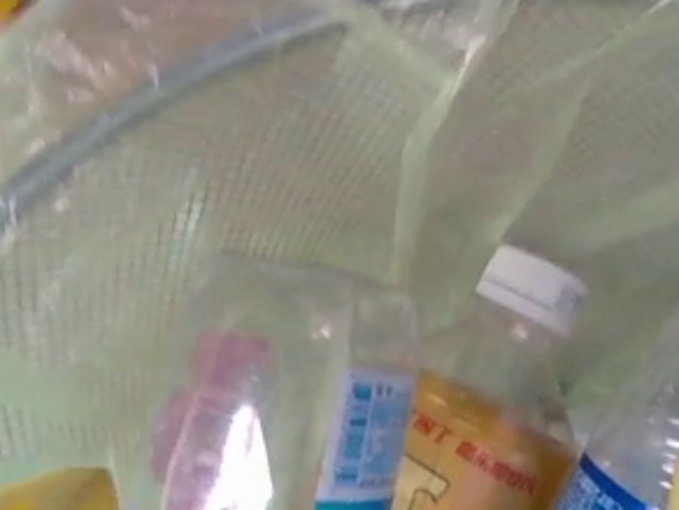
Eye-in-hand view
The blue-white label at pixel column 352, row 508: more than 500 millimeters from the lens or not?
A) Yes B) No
B
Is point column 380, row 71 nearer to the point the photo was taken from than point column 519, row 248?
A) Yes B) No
A
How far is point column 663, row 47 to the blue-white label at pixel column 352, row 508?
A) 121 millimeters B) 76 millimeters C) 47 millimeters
A
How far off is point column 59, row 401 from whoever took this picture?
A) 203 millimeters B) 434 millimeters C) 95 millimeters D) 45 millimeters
A
